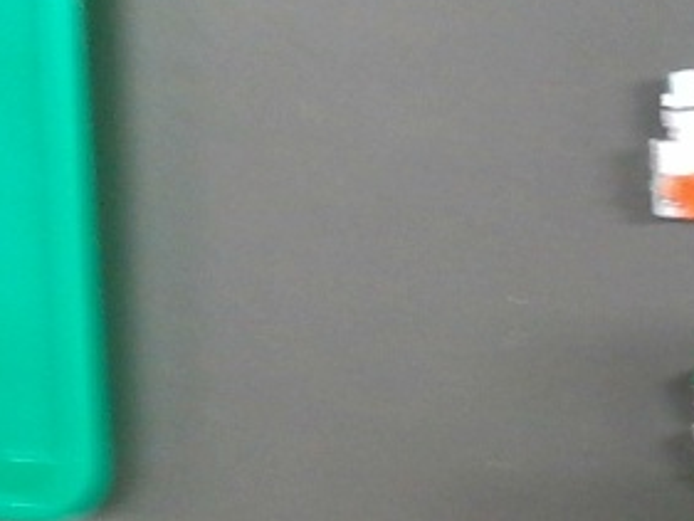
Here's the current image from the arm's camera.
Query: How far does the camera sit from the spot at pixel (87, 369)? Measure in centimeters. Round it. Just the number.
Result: 47
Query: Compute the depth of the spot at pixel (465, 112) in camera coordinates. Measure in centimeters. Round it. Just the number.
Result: 45
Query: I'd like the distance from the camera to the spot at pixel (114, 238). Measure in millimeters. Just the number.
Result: 488
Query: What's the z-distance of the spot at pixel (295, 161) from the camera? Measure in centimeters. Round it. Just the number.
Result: 47
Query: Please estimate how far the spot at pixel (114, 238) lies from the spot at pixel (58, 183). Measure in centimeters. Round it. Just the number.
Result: 4
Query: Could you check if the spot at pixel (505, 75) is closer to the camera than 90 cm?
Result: yes
